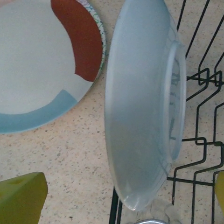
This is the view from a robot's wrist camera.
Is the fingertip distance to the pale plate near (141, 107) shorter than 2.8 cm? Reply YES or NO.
NO
